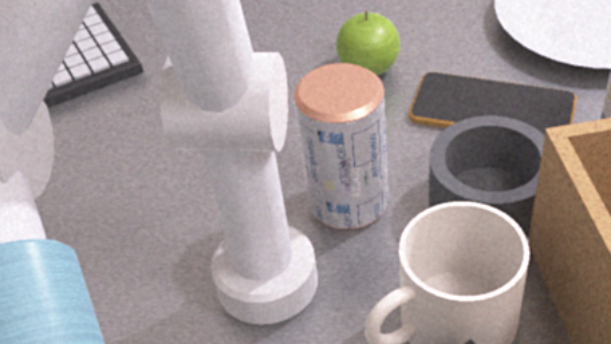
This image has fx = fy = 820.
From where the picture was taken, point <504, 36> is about 32.6 in away.
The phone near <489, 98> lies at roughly 29.5 in from the camera.
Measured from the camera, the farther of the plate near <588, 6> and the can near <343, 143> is the plate.
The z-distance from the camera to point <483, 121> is 26.3 in.
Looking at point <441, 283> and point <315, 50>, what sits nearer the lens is point <441, 283>.
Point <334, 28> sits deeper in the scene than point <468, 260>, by 10.3 in.
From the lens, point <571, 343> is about 22.1 in away.
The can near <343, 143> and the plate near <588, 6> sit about 15.7 in from each other.
